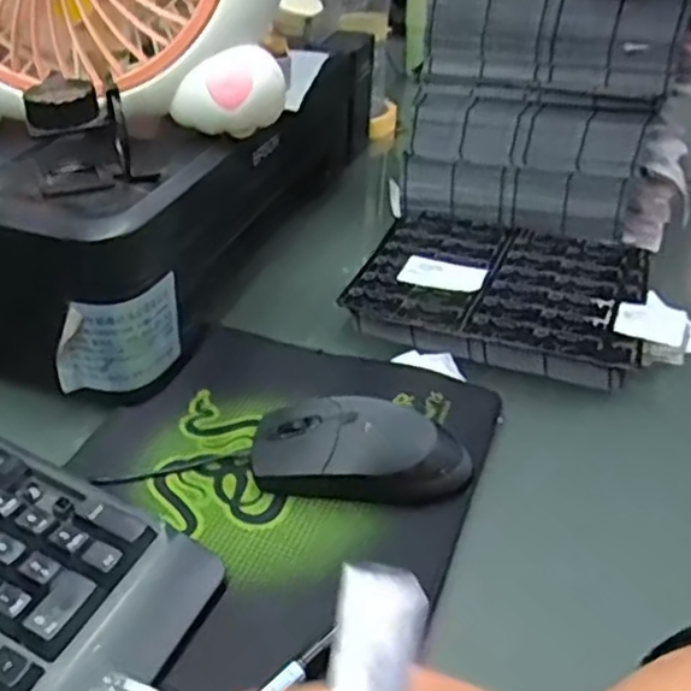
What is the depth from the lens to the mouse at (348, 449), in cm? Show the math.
Edges: (251, 445), (473, 465)
Actual size across the view: about 11.7 cm
Size in pixels = sqrt((473 - 251)^2 + (465 - 445)^2) = 223 px
Focal length: about 790 px
Depth = focal length * actual size / size in pixels = 790 * 11.7 / 223 = 41.4 cm
